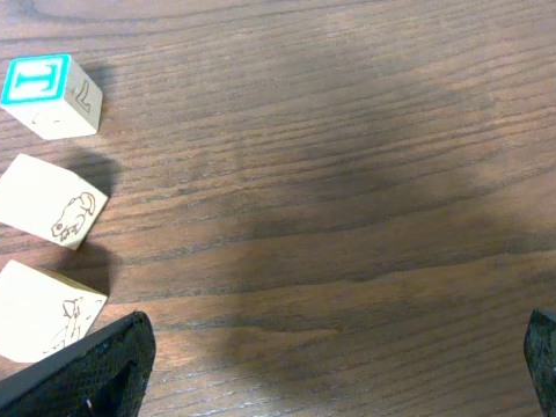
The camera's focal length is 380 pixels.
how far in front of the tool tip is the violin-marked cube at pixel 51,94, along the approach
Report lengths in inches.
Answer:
approx. 4 inches
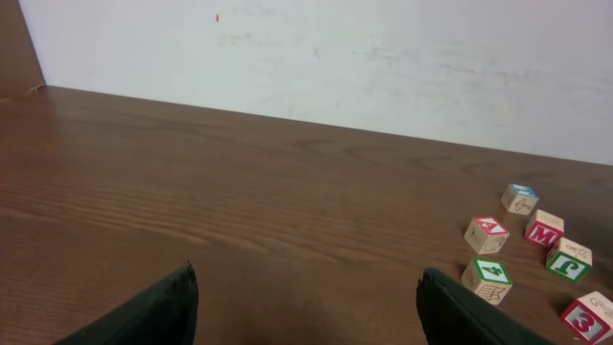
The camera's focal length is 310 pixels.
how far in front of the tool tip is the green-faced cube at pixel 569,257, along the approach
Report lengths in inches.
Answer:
approx. 7 inches
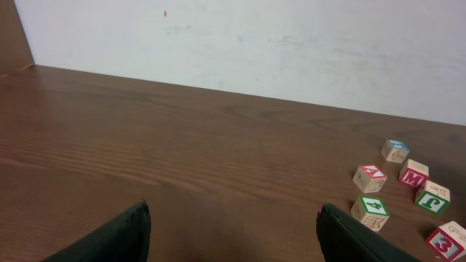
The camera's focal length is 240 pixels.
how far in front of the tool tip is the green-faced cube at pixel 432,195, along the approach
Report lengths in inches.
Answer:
approx. 7 inches
